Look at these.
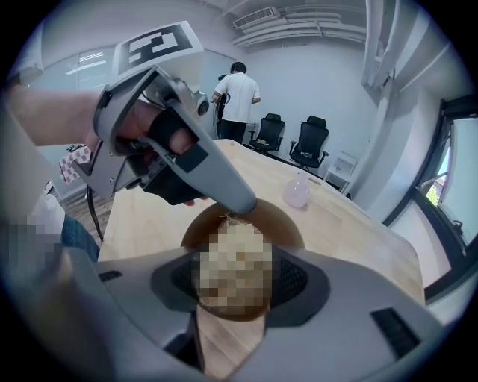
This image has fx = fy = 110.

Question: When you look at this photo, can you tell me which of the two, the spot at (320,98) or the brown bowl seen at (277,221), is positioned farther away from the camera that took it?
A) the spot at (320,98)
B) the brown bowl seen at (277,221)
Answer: A

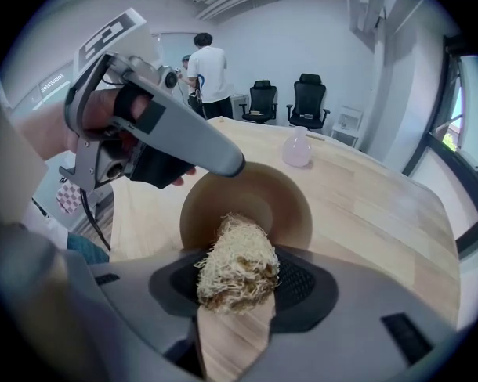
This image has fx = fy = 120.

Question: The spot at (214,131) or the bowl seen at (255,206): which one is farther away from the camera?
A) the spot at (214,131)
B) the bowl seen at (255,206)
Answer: B

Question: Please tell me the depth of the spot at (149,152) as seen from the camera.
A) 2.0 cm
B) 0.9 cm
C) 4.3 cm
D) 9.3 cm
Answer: D

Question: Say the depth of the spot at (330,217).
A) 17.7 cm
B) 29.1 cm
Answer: A

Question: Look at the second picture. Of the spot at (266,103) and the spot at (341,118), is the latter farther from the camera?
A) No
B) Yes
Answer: A

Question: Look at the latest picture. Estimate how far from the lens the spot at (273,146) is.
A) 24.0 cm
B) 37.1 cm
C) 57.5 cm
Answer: B

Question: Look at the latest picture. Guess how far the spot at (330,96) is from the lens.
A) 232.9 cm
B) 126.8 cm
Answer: B

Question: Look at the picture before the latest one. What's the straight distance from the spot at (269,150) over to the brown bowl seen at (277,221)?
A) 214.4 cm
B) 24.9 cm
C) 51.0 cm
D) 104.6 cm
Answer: A

